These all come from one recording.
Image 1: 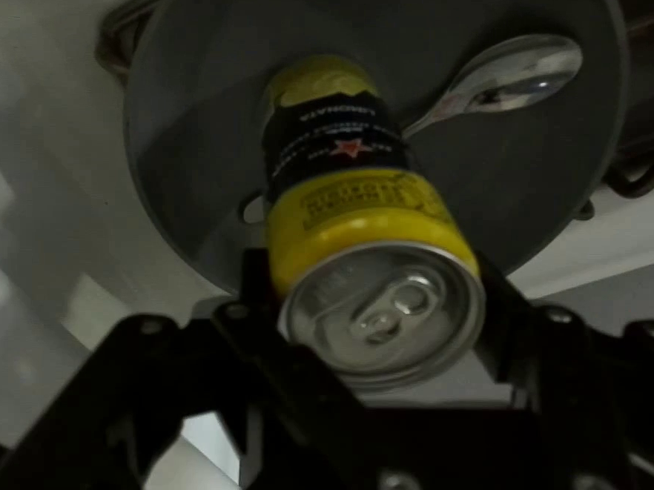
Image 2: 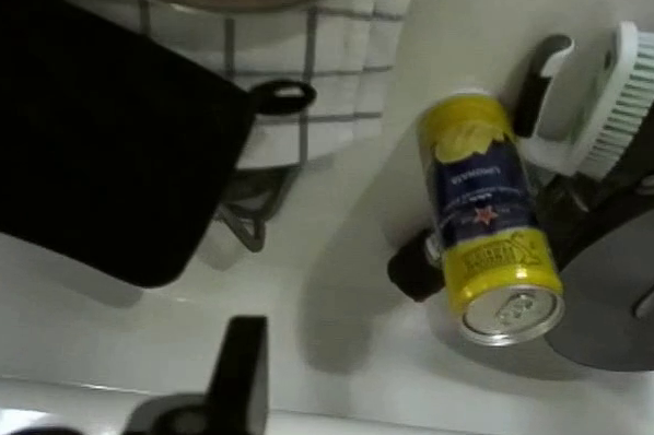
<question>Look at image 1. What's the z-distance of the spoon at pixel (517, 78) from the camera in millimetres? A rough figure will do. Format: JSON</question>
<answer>{"value_mm": 237}</answer>
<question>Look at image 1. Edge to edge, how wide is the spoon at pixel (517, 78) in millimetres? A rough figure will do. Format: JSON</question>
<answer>{"value_mm": 29}</answer>
